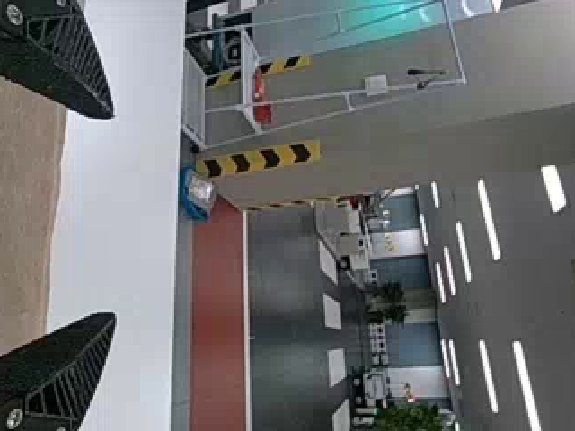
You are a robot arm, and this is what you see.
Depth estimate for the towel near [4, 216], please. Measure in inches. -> 11.5 in
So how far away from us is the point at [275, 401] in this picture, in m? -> 3.500 m
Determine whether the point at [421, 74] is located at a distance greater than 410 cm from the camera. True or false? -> false
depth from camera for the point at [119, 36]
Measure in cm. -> 48.5 cm
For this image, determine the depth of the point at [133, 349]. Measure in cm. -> 43.3 cm
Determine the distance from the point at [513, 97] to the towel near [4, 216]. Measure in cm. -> 231.2 cm
